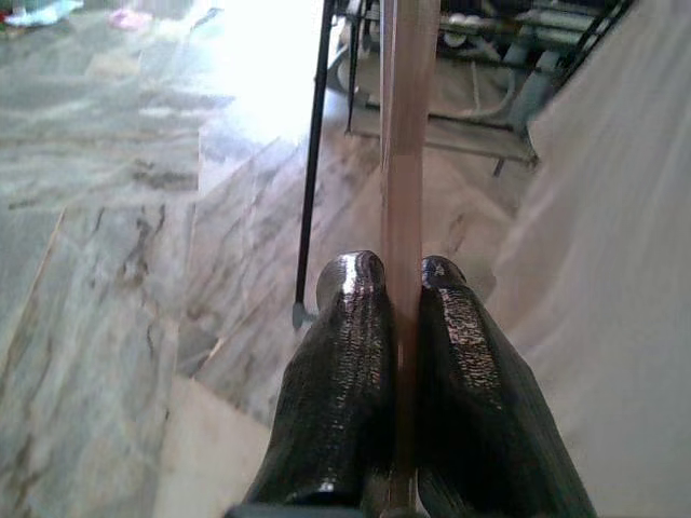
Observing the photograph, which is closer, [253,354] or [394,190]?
[394,190]

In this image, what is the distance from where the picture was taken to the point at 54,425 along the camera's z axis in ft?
2.506

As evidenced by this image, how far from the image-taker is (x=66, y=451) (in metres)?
0.741

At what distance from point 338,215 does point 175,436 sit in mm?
615

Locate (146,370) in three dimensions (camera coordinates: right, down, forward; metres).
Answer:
(-0.376, 0.218, 0.835)

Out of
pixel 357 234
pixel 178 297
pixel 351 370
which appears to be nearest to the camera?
pixel 351 370

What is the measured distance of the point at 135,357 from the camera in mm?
849

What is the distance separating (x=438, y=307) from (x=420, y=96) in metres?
0.037

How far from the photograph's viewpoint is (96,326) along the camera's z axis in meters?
0.881

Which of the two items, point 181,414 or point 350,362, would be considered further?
point 181,414

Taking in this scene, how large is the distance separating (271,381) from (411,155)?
82.2 centimetres

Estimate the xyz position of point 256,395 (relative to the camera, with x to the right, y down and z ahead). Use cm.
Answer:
(-16.4, 26.2, 82.4)

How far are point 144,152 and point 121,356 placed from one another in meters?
0.609

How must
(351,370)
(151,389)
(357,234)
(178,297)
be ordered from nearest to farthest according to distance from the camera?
1. (351,370)
2. (151,389)
3. (178,297)
4. (357,234)

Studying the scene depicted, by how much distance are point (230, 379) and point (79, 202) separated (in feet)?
2.021

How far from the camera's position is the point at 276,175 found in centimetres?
119.4

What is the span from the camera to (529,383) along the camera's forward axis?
0.060m

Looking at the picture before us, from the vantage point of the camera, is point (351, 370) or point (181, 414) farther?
point (181, 414)

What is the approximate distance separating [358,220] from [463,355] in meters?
1.057

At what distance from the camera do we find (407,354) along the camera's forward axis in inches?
2.91

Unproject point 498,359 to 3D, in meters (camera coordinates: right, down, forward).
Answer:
(0.022, 0.015, 0.062)

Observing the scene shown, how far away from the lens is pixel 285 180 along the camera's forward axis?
118.2 cm

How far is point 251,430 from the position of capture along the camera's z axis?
78.6 centimetres
